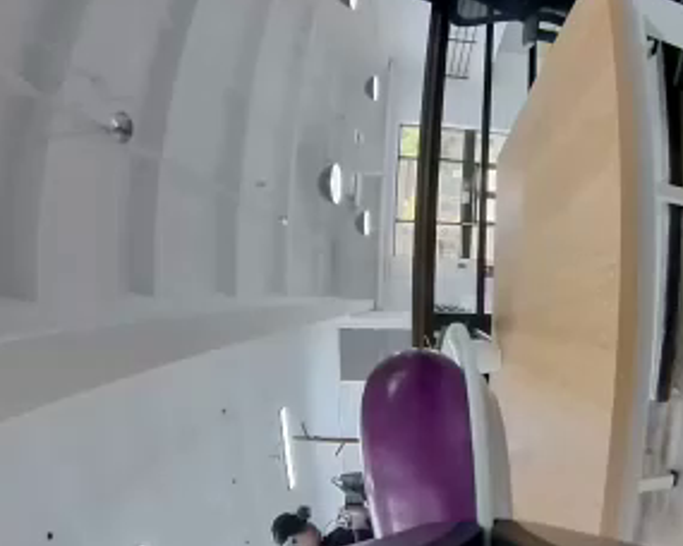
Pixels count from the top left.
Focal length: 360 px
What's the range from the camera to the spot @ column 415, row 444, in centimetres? 10 centimetres
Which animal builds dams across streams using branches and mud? Beavers build dams from branches and mud.
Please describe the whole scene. The photo shows a bright indoor room turned on its side, with a white ceiling, pale walls and a window in the background. A light wooden tabletop runs along the right, and a rounded purple object with a white edge is near the bottom. Part of a person with dark hair can be seen at the bottom edge.
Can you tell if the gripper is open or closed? No, the gripper's fingers can't be made out clearly enough in this photo to tell.
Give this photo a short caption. Sideways view of a bright workspace
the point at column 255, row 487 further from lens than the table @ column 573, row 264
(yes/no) Yes
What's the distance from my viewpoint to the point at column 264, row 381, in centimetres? 556 centimetres
